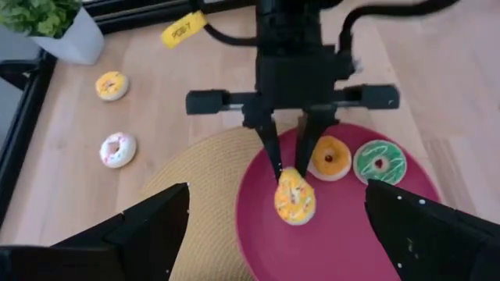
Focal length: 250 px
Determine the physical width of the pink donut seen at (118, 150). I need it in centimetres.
about 4.7 cm

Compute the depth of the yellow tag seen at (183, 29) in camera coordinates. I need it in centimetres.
about 20.8 cm

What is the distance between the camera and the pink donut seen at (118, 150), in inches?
about 13.0 in

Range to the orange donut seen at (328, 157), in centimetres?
about 27.3 cm

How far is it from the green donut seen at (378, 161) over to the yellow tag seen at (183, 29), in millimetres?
about 225 mm

